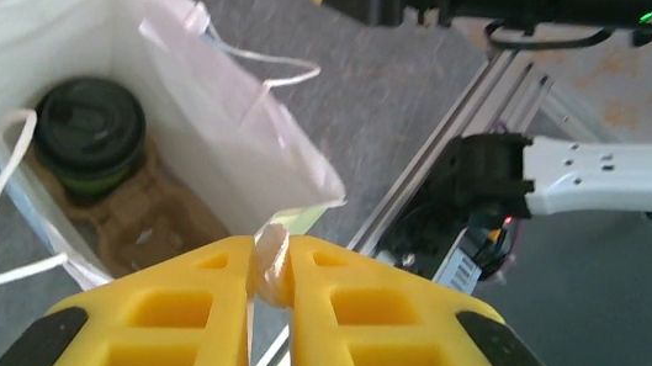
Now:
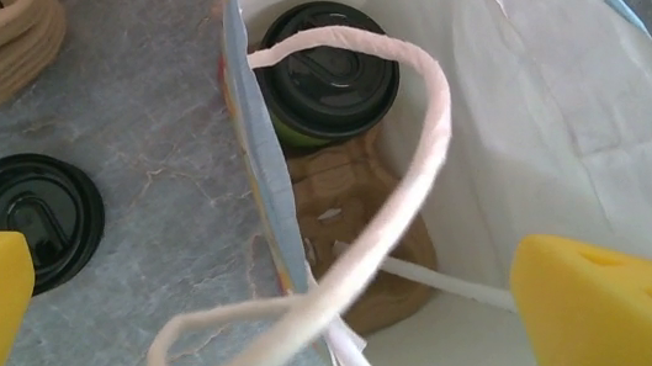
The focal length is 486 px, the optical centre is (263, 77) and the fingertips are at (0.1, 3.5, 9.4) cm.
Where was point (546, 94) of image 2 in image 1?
[211, 95]
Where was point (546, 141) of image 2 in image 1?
[225, 123]
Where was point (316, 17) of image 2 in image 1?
[65, 93]
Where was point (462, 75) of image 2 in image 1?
[175, 98]
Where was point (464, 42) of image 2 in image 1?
[166, 77]
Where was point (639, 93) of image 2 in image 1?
[237, 79]
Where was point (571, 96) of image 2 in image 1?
[219, 92]
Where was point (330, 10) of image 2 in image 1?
[75, 84]
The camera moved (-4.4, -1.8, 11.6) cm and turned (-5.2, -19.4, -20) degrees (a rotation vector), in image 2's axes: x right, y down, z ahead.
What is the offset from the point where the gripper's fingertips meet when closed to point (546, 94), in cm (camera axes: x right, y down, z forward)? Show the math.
Match in image 1: (211, 95)
Lens distortion: small
Without the rotation = (211, 95) rotated by (5.2, 19.4, 20) degrees = (379, 61)
Shift in x = 379 − 546 = -167 px
Pixels from centre = 379 − 263 = 116 px
Depth = (focal length × move right − pixels from centre × move ahead) / shift = (486 × (-4.4) − 116 × 11.6) / (-167) = (-2138.4 − 1345.6) / (-167) = -3484 / (-167) = 20.9 cm
Right of the camera = (x − centre x) × depth / focal length = (546 − 263) × 20.9 / 486 = 12.2 cm
Down from the camera = (y − centre y) × depth / focal length = (94 − 77) × 20.9 / 486 = 0.7 cm
From the fingertips = (right, down, depth) − fingertips = (12.2, 0.7, 20.9) − (0.1, 3.5, 9.4) = (12.1, -2.8, 11.5) cm
If I closed now, would that point be between the fingertips? no
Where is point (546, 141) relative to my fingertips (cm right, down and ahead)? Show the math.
Match in image 1: (225, 123)
Lens distortion: small
Without the rotation = (225, 123) rotated by (5.2, 19.4, 20) degrees = (383, 93)
Shift in x = 383 − 546 = -163 px
Pixels from centre = 383 − 263 = 120 px
Depth = (focal length × move right − pixels from centre × move ahead) / shift = (486 × (-4.4) − 120 × 11.6) / (-163) = (-2138.4 − 1392) / (-163) = -3530.4 / (-163) = 21.7 cm
Right of the camera ≈ 12.8 cm
Down from the camera ≈ 2.9 cm
From the fingertips = (right, down, depth) − fingertips = (12.8, 2.9, 21.7) − (0.1, 3.5, 9.4) = (12.7, -0.6, 12.3) cm
If I closed now, would that point be between the fingertips? no
